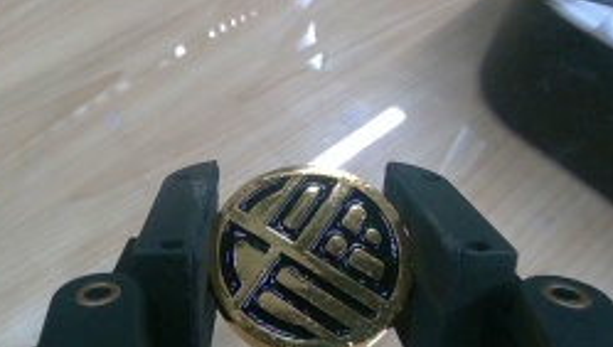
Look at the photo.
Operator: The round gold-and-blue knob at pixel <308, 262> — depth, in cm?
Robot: 9.1 centimeters
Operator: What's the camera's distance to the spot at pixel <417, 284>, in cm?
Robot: 8.9 centimeters
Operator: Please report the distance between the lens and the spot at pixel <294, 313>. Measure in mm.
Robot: 86 millimeters
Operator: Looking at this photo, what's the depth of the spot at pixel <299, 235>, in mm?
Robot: 93 millimeters
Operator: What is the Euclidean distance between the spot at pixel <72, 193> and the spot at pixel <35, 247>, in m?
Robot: 0.028 meters
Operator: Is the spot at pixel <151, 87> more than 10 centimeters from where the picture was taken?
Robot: Yes
